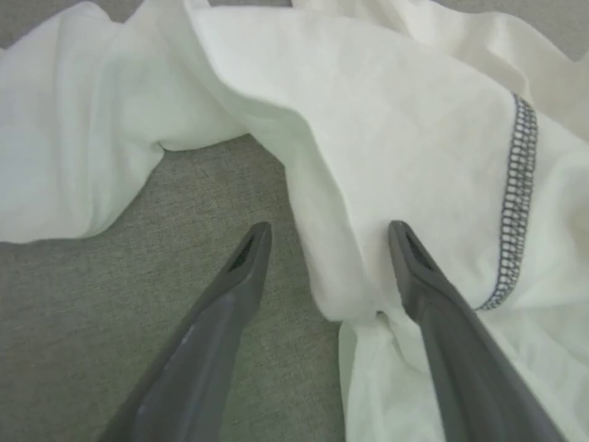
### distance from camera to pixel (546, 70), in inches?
About 6 inches.

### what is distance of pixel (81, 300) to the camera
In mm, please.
About 119 millimetres.

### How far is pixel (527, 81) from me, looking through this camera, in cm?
About 15 centimetres.

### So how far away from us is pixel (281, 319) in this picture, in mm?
About 129 millimetres.

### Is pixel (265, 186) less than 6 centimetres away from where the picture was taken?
No.

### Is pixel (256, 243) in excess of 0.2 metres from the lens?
No.

